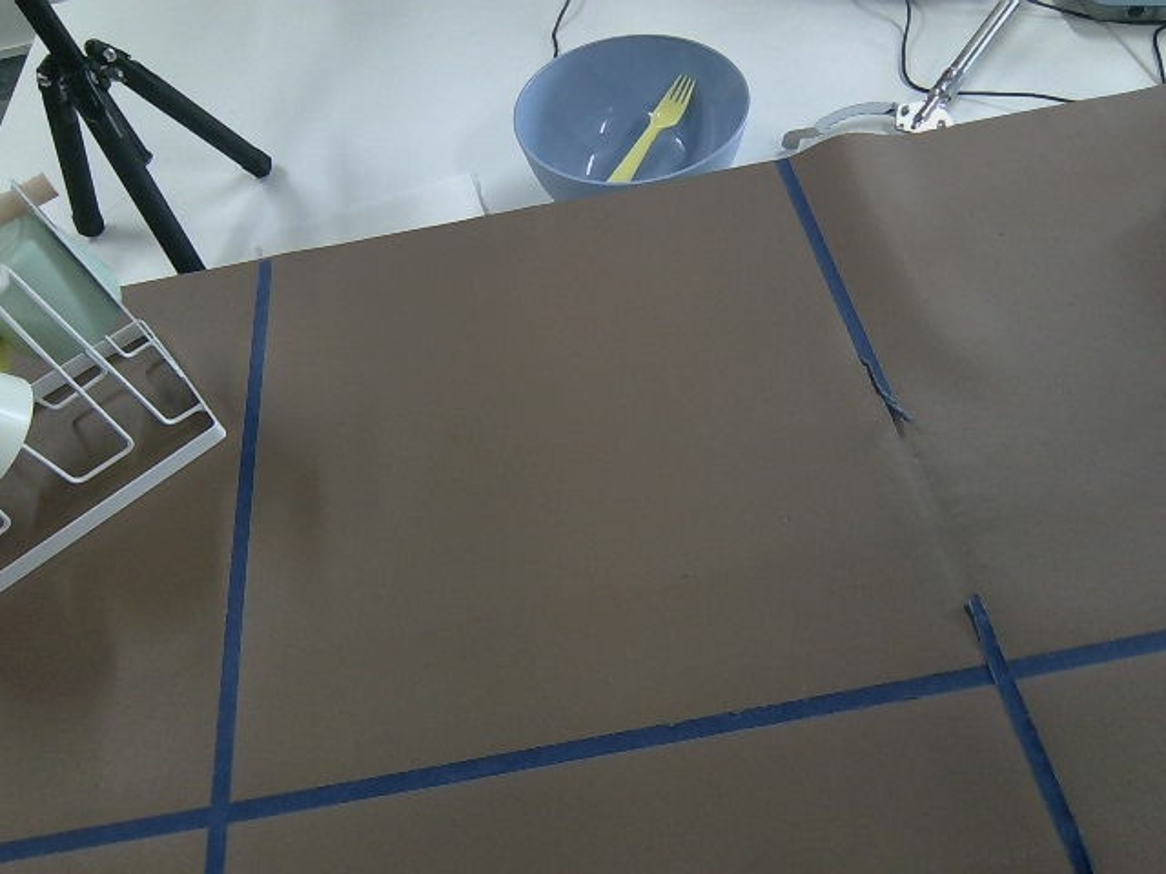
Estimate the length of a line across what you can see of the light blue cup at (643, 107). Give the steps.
Physical size ≈ 19.6 cm
Endpoints: (515, 133), (748, 87)
Size in the image = √((748 - 515)² + (133 - 87)²) = 237 px
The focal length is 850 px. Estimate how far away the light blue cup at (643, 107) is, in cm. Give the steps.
Depth = focal length × physical size / size in the image = 850 × 19.6 / 237 = 70.3 cm
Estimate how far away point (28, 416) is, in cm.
46.0
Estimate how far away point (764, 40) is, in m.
0.884
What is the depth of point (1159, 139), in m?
0.601
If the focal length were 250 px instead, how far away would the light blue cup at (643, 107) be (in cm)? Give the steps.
Depth = focal length × physical size / size in the image = 250 × 19.6 / 237 = 20.7 cm
